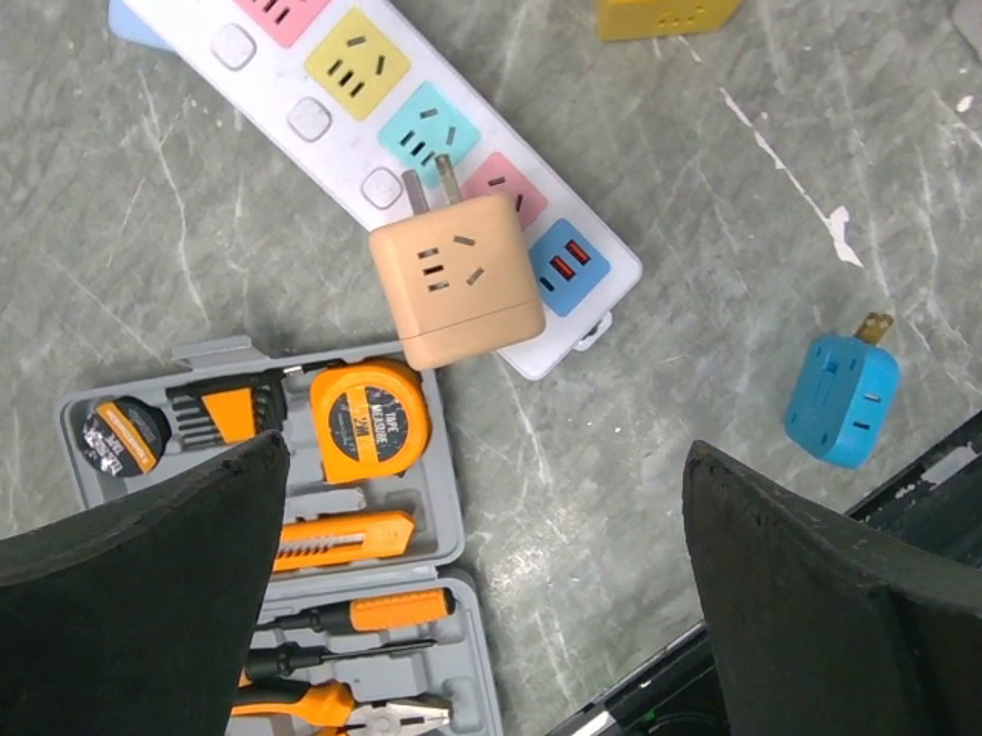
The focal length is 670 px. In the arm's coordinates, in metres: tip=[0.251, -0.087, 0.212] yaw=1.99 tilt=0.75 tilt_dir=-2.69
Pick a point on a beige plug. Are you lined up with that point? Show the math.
Beige plug: pixel (453, 261)
Spot straight below the gripper: (514, 360)
Offset right in the picture ≈ -0.021 m
Offset up in the picture ≈ 0.044 m
Picture right, in the arm's axes = (cos(yaw), sin(yaw)) = (cos(1.99), sin(1.99)) = (-0.407, 0.913)
Picture up, in the arm's axes = (-sin(yaw), cos(yaw)) = (-0.913, -0.407)
Move = offset right × picture right + offset up × picture up = -0.021 × (-0.407, 0.913) + 0.044 × (-0.913, -0.407) = (-0.032, -0.037) m
Target = tip + move = (0.251, -0.087) + (-0.032, -0.037) = (0.219, -0.124) m
Length of the move = √((-0.032)² + (-0.037)²) = 0.049 m
Lined up (within 0.02 m)? 0.049 ≥ 0.02, so no
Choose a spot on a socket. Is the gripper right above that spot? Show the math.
Socket: pixel (358, 65)
Spot straight below the gripper: (514, 360)
Offset right in the picture ≈ -0.067 m
Offset up in the picture ≈ 0.130 m
Picture right, in the arm's axes = (cos(yaw), sin(yaw)) = (cos(1.99), sin(1.99)) = (-0.407, 0.913)
Picture up, in the arm's axes = (-sin(yaw), cos(yaw)) = (-0.913, -0.407)
Move = offset right × picture right + offset up × picture up = -0.067 × (-0.407, 0.913) + 0.130 × (-0.913, -0.407) = (-0.091, -0.114) m
Target = tip + move = (0.251, -0.087) + (-0.091, -0.114) = (0.160, -0.201) m
Length of the move = √((-0.091)² + (-0.114)²) = 0.146 m
Lined up (within 0.02 m)? 0.146 ≥ 0.02, so no
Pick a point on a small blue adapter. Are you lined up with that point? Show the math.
Small blue adapter: pixel (846, 387)
Spot straight below the gripper: (514, 360)
Offset right in the picture ≈ 0.149 m
Offset up in the picture ≈ -0.009 m
Picture right, in the arm's axes = (cos(yaw), sin(yaw)) = (cos(1.99), sin(1.99)) = (-0.407, 0.913)
Picture up, in the arm's axes = (-sin(yaw), cos(yaw)) = (-0.913, -0.407)
Move = offset right × picture right + offset up × picture up = 0.149 × (-0.407, 0.913) + (-0.009) × (-0.913, -0.407) = (-0.052, 0.140) m
Target = tip + move = (0.251, -0.087) + (-0.052, 0.140) = (0.199, 0.053) m
Length of the move = √((-0.052)² + 0.140²) = 0.149 m
Lined up (within 0.02 m)? 0.149 ≥ 0.02, so no
